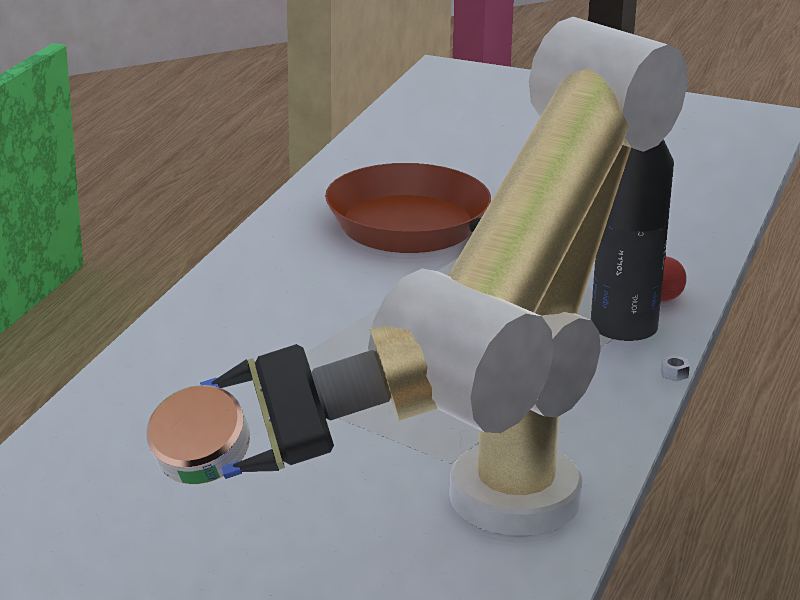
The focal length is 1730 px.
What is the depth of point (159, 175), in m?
4.349
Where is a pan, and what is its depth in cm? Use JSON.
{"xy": [408, 206], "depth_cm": 256.6}
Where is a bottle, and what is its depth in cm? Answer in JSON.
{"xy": [634, 249], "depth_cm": 216.0}
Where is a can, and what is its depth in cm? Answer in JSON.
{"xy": [197, 434], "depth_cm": 147.1}
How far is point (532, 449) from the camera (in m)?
1.822
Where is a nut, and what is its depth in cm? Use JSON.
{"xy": [675, 368], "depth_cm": 212.7}
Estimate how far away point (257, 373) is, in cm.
151.8
